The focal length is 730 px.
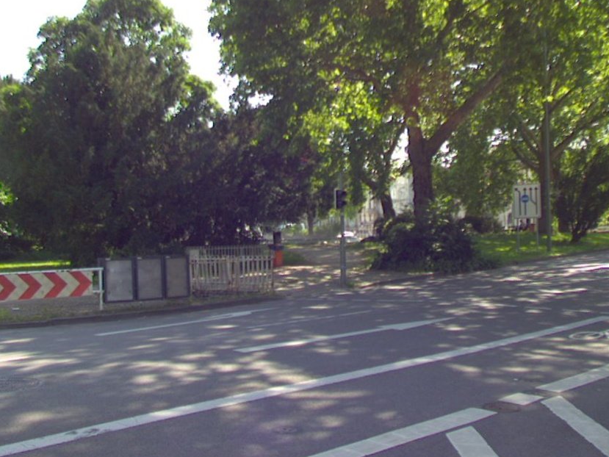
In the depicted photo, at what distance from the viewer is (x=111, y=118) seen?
84.2 feet

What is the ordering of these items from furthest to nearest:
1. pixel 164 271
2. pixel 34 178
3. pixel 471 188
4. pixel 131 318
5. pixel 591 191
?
pixel 471 188
pixel 591 191
pixel 34 178
pixel 164 271
pixel 131 318

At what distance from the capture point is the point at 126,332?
38.6 feet

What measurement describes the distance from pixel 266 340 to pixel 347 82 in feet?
75.4

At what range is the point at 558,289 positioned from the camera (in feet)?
55.8

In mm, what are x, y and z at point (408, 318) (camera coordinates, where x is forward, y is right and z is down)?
(12502, 1732, 1471)

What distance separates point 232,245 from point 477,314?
62.8 ft

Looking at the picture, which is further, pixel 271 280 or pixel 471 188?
pixel 471 188

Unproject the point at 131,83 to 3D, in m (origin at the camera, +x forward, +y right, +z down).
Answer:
(27.36, -6.58, -5.34)

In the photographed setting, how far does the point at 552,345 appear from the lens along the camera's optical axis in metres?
9.56

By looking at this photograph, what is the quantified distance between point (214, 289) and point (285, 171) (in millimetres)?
11667

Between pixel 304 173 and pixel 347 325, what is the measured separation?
22132mm

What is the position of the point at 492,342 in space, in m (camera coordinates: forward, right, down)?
(9.83, 2.46, 1.45)

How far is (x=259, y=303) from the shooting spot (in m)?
17.4

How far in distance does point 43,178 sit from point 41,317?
11855 millimetres

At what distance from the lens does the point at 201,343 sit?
982cm

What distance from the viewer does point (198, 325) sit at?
12521 mm

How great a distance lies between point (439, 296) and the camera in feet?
53.1

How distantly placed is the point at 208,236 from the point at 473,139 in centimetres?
3210

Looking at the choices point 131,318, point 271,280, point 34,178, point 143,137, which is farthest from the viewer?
point 143,137

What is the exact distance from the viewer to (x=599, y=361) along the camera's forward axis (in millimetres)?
8442

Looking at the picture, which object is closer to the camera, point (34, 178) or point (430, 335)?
point (430, 335)

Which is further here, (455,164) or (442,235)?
(455,164)
